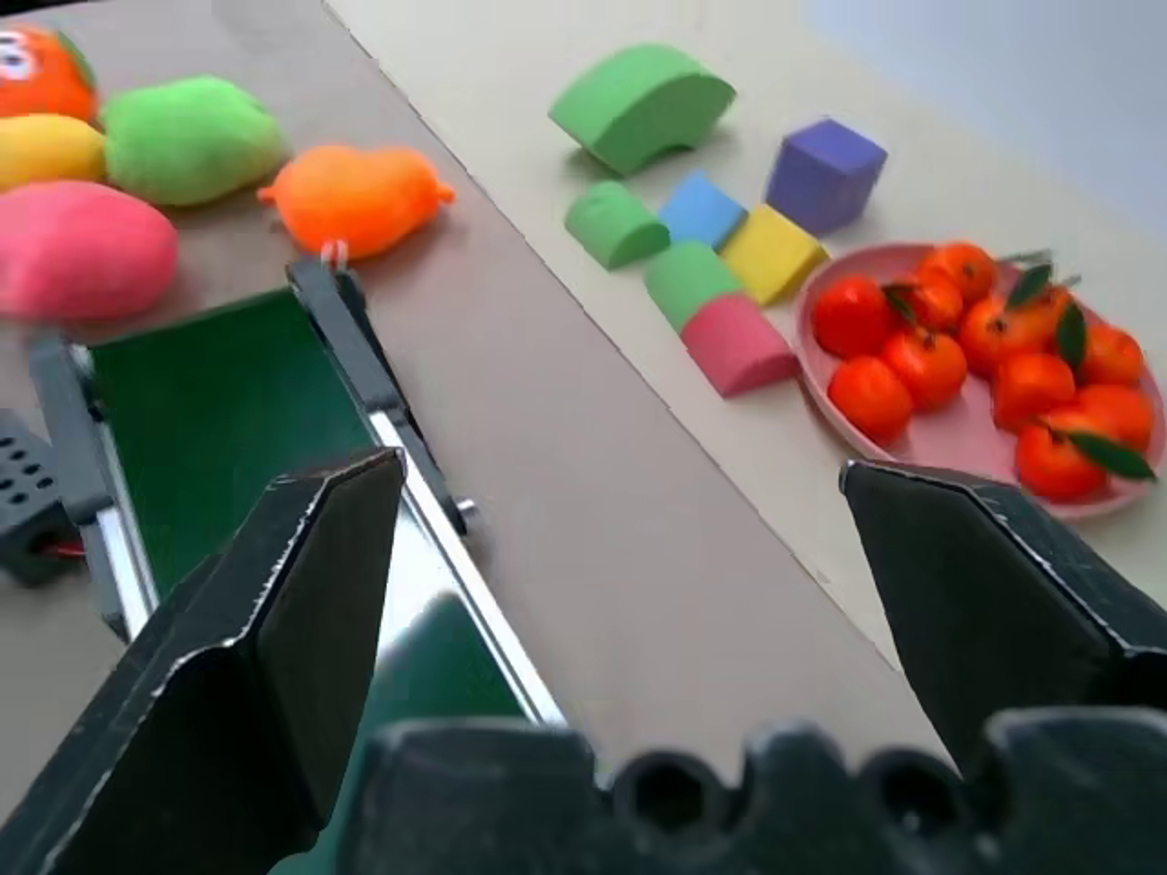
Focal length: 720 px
(1) how far apart the orange plush located at x=46, y=77 and the toy located at x=646, y=101
Solution: ~36 centimeters.
(2) Grasp planning: width of the toy located at x=646, y=101?
Solution: ~8 centimeters.
